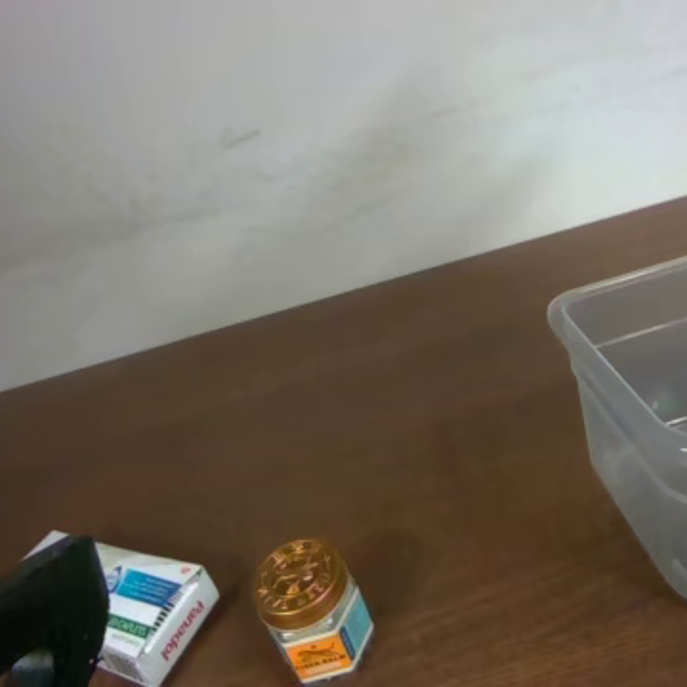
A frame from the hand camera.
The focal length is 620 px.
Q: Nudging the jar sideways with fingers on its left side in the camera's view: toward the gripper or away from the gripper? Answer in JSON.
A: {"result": "toward the gripper"}
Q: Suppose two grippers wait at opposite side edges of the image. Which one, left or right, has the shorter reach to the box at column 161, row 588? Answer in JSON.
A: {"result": "left"}
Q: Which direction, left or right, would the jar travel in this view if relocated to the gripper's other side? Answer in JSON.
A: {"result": "right"}
